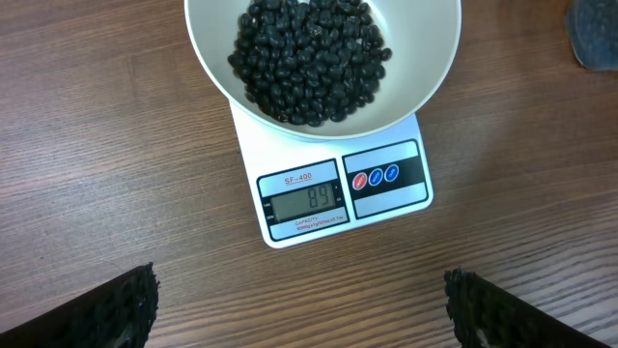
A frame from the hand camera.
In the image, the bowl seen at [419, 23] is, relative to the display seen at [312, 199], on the right.
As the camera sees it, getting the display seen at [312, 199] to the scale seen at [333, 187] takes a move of 18 mm right, 10 mm up and 2 mm forward.
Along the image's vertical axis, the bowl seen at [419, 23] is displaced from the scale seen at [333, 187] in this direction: up.
